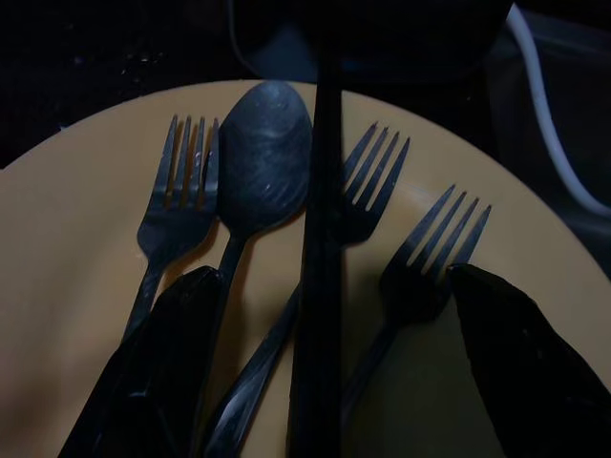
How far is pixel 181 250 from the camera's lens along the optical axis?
0.398ft

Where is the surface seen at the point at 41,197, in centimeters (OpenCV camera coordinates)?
(-8.1, -0.9, 11.7)

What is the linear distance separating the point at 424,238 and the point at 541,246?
4.2 cm

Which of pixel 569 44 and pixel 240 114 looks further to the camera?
pixel 569 44

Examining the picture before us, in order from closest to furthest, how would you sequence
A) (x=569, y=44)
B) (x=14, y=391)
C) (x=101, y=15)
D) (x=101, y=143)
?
1. (x=14, y=391)
2. (x=101, y=143)
3. (x=101, y=15)
4. (x=569, y=44)

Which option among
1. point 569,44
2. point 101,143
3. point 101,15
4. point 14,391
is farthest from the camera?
point 569,44

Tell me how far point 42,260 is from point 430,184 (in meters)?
0.134

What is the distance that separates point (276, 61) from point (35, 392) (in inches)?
6.32

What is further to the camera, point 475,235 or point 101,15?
point 101,15

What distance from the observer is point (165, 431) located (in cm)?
6.6

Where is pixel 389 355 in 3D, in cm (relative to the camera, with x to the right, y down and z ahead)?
(2.5, 3.9, 11.8)

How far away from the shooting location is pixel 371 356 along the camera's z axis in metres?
0.117

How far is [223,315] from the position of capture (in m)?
0.114

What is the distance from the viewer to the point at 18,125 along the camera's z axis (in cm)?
15.3

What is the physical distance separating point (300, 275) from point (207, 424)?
0.152 ft

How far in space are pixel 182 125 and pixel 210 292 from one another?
0.073 m

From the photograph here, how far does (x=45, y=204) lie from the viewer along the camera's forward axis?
0.117m

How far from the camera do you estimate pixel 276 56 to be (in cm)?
18.7

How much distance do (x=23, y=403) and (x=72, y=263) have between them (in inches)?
1.48

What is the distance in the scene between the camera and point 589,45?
1.076 ft

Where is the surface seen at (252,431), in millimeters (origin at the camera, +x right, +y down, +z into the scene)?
(-15, 54, 101)

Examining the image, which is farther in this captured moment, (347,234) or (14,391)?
(347,234)

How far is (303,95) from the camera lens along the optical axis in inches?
6.13
